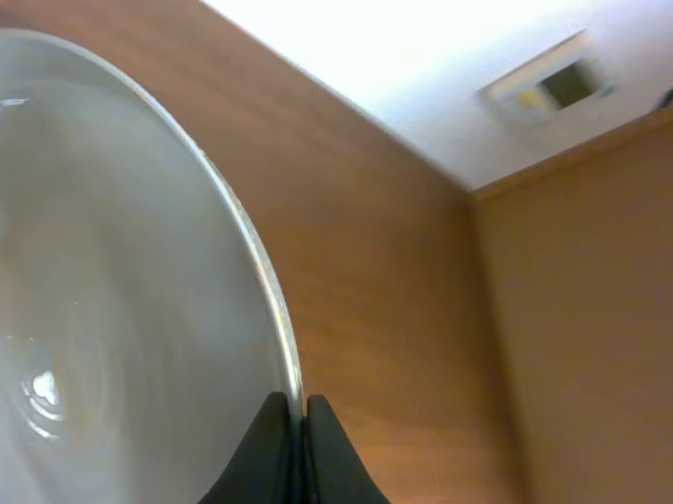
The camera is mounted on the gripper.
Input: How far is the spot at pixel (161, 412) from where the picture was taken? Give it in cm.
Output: That's 12.2 cm.
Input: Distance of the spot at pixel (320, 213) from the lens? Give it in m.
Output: Roughly 0.503 m.
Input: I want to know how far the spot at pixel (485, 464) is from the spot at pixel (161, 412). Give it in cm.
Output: Around 55.7 cm, point to point.
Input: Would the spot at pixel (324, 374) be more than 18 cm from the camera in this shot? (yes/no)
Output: Yes.
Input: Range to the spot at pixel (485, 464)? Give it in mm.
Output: Approximately 579 mm.
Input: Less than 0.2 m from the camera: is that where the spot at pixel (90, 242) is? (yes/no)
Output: Yes.
